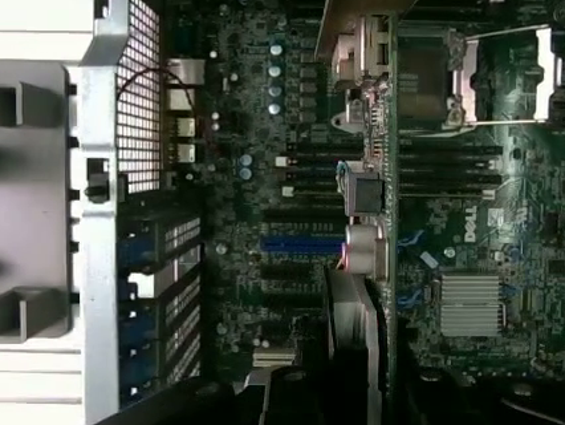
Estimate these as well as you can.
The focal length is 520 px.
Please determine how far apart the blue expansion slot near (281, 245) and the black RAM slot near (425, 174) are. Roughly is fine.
The 3D distance between the blue expansion slot near (281, 245) and the black RAM slot near (425, 174) comes to 4 inches.

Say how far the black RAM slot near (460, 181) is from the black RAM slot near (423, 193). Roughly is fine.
From the black RAM slot near (460, 181) to the black RAM slot near (423, 193) it is 1 inch.

